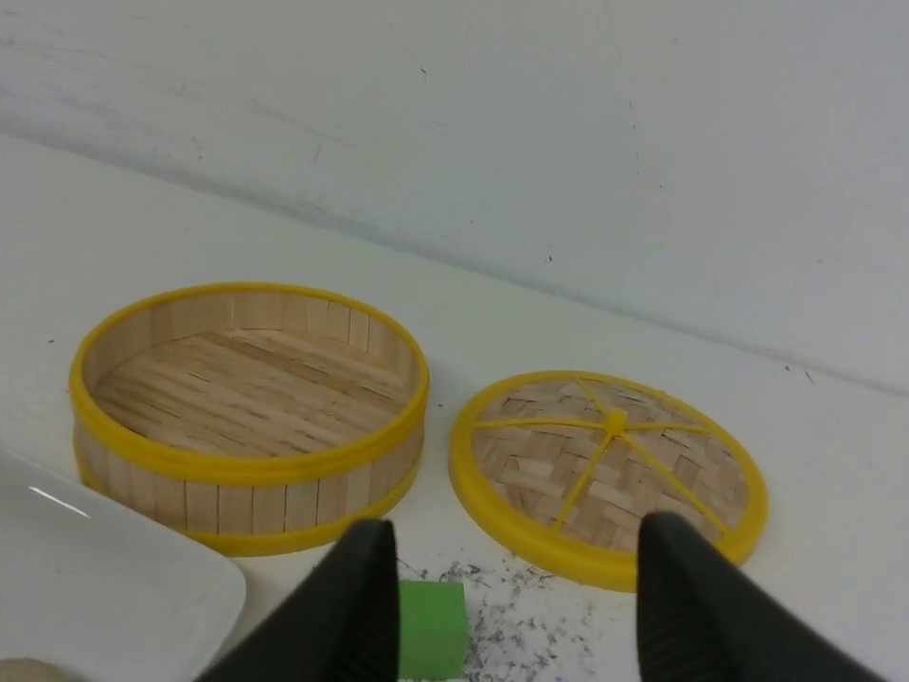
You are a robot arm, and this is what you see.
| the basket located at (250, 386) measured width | 8.0 inches |
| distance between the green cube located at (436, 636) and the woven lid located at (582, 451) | 7.3 inches |
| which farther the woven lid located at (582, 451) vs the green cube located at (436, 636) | The woven lid |
